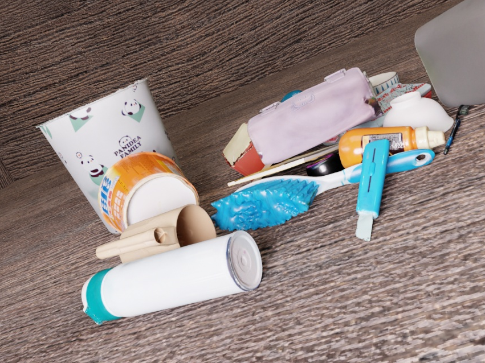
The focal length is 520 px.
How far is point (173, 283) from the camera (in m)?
0.574
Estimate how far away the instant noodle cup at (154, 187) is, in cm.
84.2
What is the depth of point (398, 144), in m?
0.719
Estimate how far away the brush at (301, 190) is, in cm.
72.8
